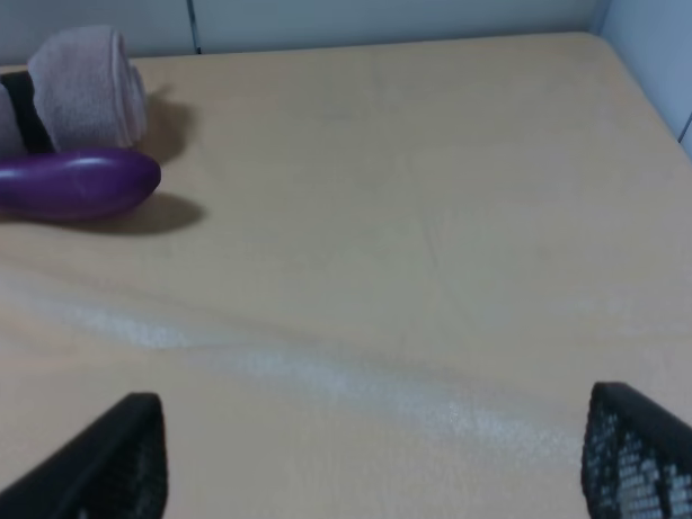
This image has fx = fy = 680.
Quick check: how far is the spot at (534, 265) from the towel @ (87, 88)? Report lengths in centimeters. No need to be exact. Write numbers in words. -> thirty-five centimetres
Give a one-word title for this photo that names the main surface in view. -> Tabletop
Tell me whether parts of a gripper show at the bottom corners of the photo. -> Yes, on both sides.
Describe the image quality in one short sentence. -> The picture is somewhat soft and low in detail.
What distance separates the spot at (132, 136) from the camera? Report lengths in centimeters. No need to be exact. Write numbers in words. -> fifty-five centimetres
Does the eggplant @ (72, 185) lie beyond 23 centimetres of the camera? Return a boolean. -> true
